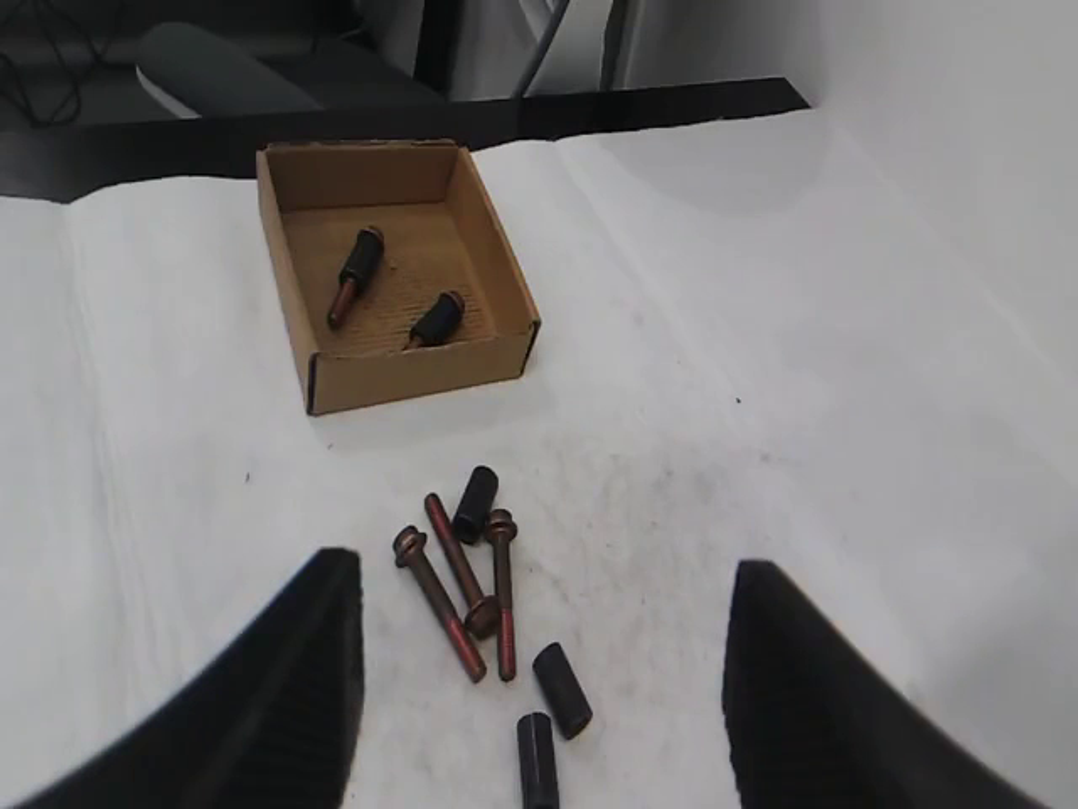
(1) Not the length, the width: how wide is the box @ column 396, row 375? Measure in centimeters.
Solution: 13.7 centimeters
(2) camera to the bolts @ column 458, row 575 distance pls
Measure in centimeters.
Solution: 38.7 centimeters
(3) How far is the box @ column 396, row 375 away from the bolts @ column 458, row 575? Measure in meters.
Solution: 0.110 meters
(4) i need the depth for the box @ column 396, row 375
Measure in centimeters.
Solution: 43.4 centimeters
